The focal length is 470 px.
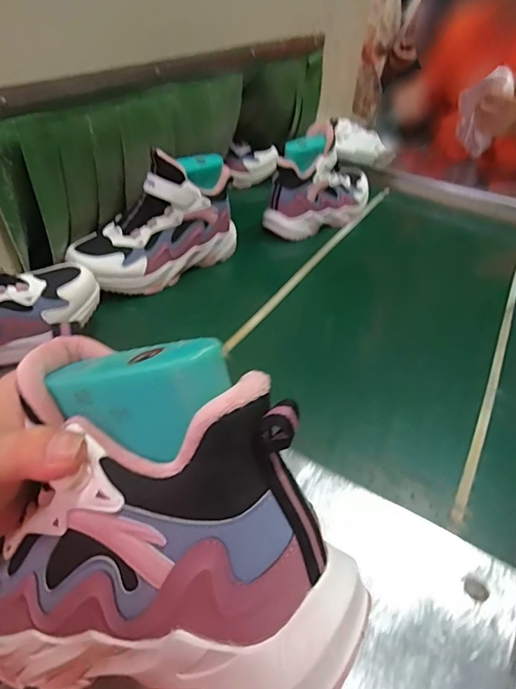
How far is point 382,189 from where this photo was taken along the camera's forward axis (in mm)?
1028

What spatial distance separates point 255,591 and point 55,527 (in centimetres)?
10.9

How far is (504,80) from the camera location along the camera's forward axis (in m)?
0.908

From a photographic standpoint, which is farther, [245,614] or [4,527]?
[4,527]

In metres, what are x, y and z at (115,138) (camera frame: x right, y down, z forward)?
(-0.192, -0.277, 0.633)

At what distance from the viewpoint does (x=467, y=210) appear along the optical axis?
1001 millimetres

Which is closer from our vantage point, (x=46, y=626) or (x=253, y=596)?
(x=253, y=596)

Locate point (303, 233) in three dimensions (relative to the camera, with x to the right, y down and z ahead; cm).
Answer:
(8.1, -19.9, 84.4)

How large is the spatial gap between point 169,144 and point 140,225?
152mm

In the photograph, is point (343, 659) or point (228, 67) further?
point (228, 67)

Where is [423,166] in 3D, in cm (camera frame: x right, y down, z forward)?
(47.3, -50.7, 134.2)

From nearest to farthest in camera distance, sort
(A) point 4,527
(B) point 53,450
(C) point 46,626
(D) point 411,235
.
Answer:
(B) point 53,450, (C) point 46,626, (A) point 4,527, (D) point 411,235

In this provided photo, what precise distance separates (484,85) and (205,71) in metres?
0.579

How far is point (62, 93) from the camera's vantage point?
54.5 cm

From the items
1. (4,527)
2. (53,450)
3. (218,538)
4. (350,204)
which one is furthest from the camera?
(350,204)

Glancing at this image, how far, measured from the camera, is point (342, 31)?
1.064 meters

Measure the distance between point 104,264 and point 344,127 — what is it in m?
0.766

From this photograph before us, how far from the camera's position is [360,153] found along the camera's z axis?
105.7 cm

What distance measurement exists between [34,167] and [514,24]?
1135 mm

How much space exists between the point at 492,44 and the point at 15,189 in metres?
1.152

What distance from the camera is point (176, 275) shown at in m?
0.710

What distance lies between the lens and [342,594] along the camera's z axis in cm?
19.0

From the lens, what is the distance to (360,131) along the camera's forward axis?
3.763ft
